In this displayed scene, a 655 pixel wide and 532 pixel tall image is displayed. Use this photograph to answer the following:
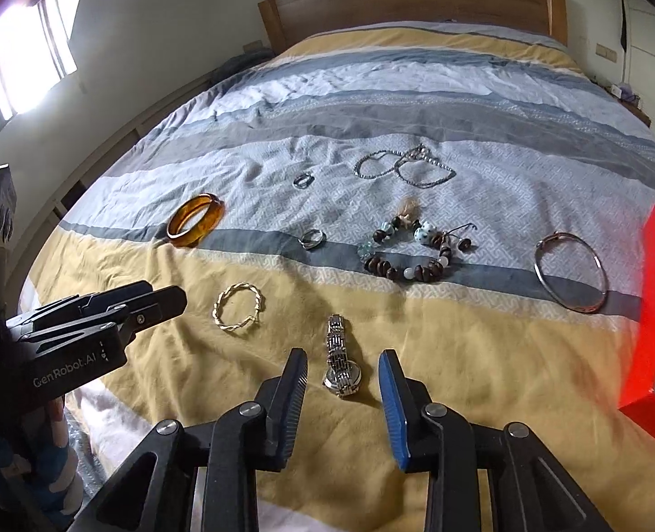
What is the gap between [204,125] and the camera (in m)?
0.614

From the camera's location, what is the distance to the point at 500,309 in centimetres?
14.7

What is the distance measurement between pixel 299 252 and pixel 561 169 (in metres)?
0.286

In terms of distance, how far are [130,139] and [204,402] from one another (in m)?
1.693

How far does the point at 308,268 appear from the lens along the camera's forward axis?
0.680ft

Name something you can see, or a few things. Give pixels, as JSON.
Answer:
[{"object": "thin silver hoop bangle", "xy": [571, 272]}, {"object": "wooden headboard", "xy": [408, 9]}, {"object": "twisted gold bangle", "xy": [238, 310]}, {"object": "red box", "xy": [648, 303]}, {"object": "wooden bead bracelet", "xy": [411, 256]}, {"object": "amber bangle", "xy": [195, 219]}]

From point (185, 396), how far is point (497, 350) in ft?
0.650

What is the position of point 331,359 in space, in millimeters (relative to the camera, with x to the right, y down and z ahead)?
(2, 55, 157)

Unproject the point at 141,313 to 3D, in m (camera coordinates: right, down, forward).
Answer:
(-0.098, 0.023, 0.122)

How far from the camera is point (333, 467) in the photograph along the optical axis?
11.5 cm

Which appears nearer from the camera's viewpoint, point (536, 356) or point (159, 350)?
point (536, 356)

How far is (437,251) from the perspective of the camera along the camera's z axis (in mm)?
189

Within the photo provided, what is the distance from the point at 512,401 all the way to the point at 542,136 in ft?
1.103

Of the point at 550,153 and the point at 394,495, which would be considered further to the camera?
the point at 550,153

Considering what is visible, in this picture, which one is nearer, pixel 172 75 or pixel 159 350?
pixel 159 350

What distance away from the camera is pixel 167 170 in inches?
17.98

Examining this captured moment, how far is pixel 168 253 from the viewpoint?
26.2 cm

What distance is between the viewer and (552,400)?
0.332 ft
